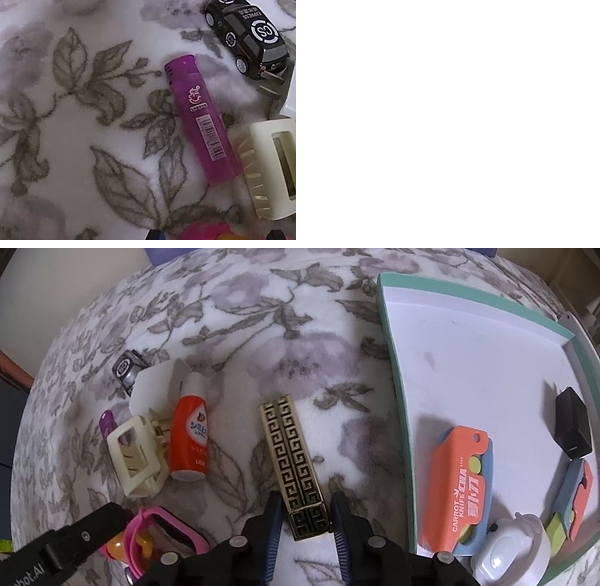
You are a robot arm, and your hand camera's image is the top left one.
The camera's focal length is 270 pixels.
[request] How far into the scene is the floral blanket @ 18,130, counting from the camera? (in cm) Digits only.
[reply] 16.4
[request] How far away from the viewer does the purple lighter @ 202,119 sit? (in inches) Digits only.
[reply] 5.9
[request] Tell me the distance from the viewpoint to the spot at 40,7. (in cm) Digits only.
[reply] 19.7
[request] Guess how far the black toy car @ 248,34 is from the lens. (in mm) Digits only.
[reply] 155
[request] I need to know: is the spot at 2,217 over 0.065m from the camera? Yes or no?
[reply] yes
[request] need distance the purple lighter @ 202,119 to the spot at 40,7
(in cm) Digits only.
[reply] 16.1
